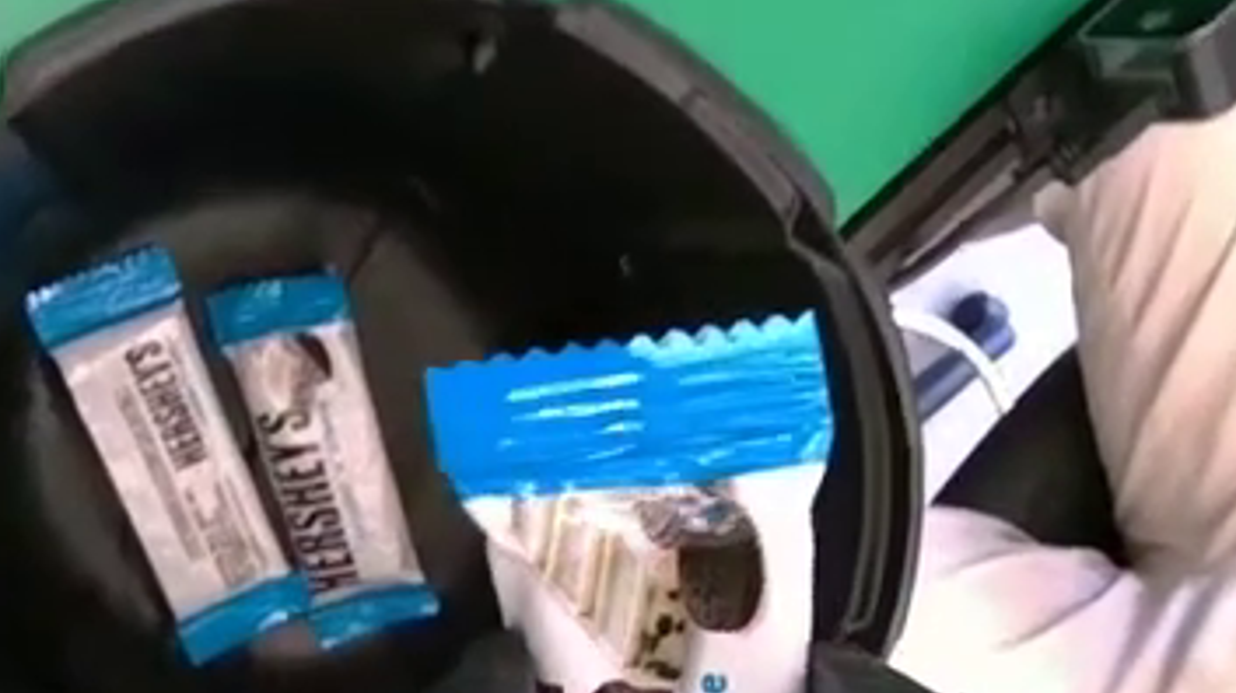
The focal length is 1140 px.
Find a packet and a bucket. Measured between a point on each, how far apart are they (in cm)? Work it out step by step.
Packet: at (110, 323), depth ≈ 24.3 cm
Bucket: at (407, 166), depth ≈ 24.1 cm
Gap in the image plane ≈ 7.2 cm
Depth gap = 24.3 - 24.1 = 0.2 cm
Straight-line distance = √(gap in the image plane² + depth gap²) = √(7.2² + 0.2²) = 7.2 cm
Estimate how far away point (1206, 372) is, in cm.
61.0
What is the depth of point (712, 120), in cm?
16.0
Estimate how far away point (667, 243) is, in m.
0.210
